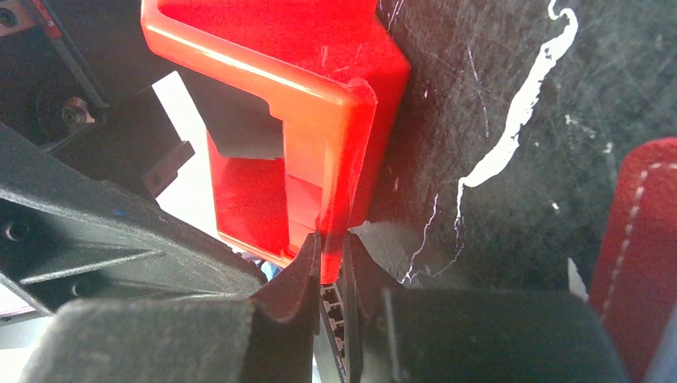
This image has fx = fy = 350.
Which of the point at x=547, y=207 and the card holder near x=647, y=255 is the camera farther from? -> point at x=547, y=207
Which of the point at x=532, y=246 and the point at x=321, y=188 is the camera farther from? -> point at x=321, y=188
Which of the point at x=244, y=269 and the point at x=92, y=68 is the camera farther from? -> point at x=92, y=68
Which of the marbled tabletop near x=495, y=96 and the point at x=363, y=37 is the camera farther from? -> point at x=363, y=37
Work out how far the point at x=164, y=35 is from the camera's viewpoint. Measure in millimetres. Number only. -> 99
